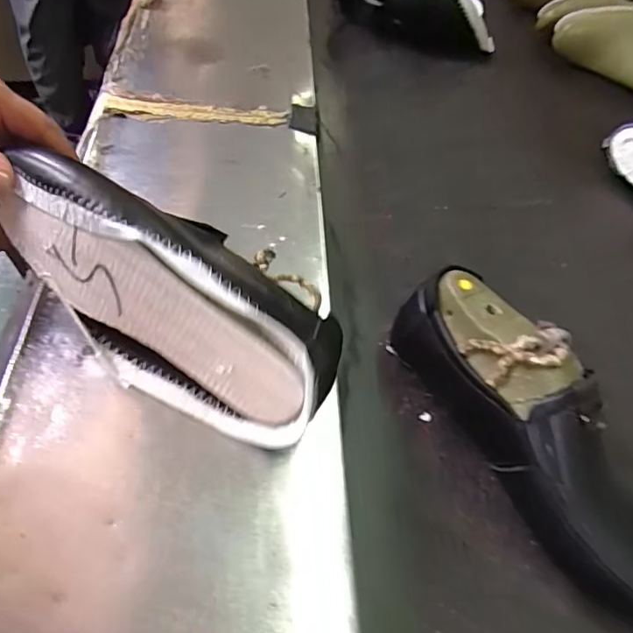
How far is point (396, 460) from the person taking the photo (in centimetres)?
39.0

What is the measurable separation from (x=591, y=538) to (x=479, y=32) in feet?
2.17

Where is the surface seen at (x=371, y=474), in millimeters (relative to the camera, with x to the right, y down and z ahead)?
(36, 115, 379)

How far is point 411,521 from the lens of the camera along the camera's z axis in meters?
0.37

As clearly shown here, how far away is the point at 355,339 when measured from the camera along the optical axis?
0.44 metres

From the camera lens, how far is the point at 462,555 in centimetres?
35.9

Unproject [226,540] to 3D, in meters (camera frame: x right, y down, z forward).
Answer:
(-0.053, 0.128, 0.285)

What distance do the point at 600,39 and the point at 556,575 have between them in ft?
2.25

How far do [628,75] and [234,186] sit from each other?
596 millimetres

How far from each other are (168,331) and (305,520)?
0.14 metres

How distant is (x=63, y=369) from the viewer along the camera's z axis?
1.068 ft

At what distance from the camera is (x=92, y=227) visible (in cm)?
27.2

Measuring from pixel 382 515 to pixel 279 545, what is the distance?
0.326ft

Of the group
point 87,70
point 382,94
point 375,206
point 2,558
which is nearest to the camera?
point 2,558

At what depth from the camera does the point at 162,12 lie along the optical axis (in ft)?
2.05

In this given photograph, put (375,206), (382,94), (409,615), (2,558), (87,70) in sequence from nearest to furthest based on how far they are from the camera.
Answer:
(2,558)
(409,615)
(375,206)
(382,94)
(87,70)

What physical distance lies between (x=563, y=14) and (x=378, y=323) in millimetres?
602

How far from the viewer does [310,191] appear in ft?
1.56

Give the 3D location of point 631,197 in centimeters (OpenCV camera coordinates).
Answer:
(34.3, -13.3, 63.4)

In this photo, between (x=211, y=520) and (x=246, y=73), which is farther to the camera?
(x=246, y=73)

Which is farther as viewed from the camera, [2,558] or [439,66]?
[439,66]

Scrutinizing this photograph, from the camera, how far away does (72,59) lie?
4.292 ft

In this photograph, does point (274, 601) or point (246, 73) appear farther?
point (246, 73)
